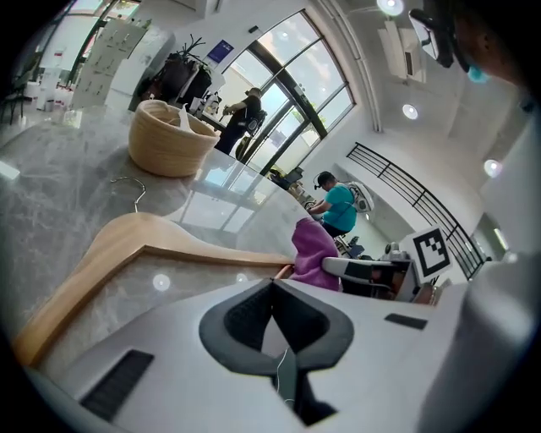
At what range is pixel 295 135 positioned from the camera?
3440 millimetres

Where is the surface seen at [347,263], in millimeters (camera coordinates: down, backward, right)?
(70, -164, 114)

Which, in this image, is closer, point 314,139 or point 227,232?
point 227,232

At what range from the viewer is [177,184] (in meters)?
0.196

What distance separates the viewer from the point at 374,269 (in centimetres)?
13.5

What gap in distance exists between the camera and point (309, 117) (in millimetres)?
3128

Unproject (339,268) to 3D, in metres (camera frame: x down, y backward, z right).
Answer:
(0.080, -0.171, 0.105)

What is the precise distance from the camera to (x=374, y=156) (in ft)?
12.068

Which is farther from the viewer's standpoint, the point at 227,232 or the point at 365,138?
the point at 365,138

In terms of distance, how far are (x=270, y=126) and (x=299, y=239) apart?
3.697 meters

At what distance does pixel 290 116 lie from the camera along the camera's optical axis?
3.005 metres

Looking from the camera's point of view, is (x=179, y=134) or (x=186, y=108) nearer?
(x=179, y=134)

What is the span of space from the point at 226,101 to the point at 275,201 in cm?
312.0

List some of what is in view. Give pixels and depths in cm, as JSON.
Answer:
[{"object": "woven basket", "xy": [172, 139], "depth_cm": 14.0}, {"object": "cloth", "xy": [314, 251], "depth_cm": 21.4}]

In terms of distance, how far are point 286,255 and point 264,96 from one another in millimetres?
3676

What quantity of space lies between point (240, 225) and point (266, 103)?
364.7 cm

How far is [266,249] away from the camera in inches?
9.65

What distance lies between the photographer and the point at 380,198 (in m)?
3.403
